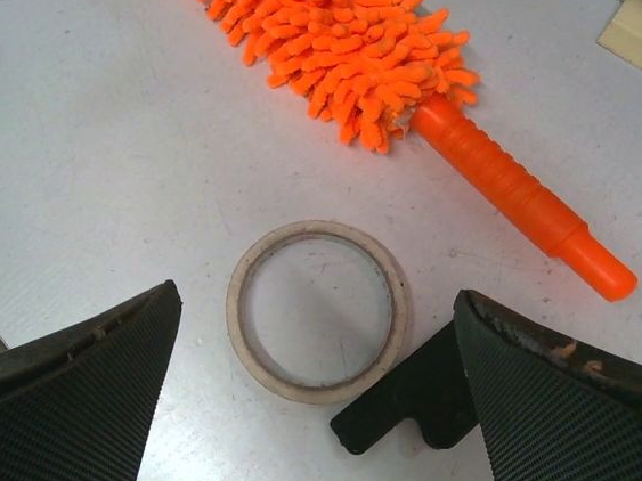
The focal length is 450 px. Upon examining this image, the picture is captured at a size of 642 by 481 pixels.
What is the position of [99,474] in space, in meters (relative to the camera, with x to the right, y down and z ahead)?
(-0.049, 0.052, 0.099)

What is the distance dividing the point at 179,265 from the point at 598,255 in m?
0.211

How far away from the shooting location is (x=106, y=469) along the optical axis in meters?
0.102

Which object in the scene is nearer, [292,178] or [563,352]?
[563,352]

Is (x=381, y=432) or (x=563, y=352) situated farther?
(x=381, y=432)

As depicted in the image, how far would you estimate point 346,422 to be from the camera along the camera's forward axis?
21.5 cm

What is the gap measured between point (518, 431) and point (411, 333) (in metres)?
0.132

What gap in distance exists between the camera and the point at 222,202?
0.253 metres

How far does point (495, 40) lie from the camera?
0.288 m

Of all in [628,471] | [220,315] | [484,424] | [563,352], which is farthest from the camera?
[220,315]

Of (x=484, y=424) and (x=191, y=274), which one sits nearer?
(x=484, y=424)

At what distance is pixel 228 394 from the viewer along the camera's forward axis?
224mm

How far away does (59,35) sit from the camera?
0.283 m

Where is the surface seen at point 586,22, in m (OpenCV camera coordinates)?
(0.174, -0.143, 0.294)

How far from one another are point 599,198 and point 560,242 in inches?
2.47

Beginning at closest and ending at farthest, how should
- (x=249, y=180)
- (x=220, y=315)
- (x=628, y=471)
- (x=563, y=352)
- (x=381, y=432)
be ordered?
(x=628, y=471) → (x=563, y=352) → (x=381, y=432) → (x=220, y=315) → (x=249, y=180)

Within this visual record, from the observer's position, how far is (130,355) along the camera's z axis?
0.113 meters

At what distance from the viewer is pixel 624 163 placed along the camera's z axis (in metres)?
0.265

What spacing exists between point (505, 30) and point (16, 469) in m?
0.326

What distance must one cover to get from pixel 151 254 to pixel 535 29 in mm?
277

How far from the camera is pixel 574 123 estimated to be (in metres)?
0.272

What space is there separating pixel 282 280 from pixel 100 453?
147mm

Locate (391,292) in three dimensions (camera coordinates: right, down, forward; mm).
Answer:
(36, 27, 231)
